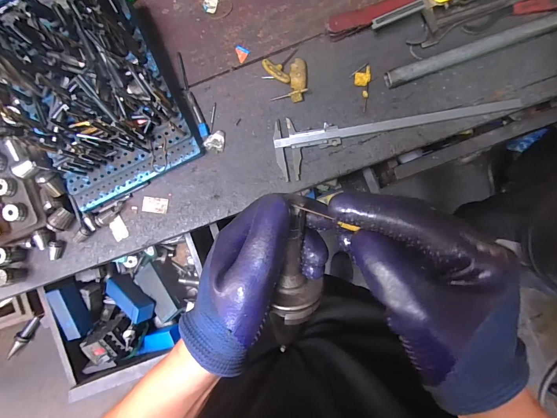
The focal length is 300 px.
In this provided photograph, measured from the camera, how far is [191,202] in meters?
0.522

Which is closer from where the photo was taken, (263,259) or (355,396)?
(263,259)

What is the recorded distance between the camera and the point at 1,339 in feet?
4.390

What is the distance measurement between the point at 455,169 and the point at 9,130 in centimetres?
133.9

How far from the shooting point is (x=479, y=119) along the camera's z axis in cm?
49.4

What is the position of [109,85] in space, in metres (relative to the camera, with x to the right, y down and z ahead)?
(-0.259, -0.190, 0.465)

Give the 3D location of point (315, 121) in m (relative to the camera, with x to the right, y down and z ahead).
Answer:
(0.063, -0.150, 0.519)

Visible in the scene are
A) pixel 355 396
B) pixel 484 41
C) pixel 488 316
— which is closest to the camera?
pixel 488 316

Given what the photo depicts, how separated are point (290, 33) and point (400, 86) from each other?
20.8cm

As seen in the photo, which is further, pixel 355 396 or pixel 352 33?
pixel 352 33

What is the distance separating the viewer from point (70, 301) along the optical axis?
23.43 inches

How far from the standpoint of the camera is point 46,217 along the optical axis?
508mm

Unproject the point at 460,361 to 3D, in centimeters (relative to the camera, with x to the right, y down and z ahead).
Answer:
(9.9, 8.3, 16.5)

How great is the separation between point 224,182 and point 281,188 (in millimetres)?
99

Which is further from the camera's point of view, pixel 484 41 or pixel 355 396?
pixel 484 41

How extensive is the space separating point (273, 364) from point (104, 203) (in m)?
0.401

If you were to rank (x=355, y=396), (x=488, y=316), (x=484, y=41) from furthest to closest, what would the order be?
(x=484, y=41), (x=355, y=396), (x=488, y=316)

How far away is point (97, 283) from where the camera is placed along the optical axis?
0.641m

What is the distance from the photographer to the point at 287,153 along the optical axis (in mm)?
513

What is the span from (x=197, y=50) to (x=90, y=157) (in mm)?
257

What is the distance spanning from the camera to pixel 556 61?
19.15 inches

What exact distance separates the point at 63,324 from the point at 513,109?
0.885 metres

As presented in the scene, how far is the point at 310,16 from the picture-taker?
20.51 inches
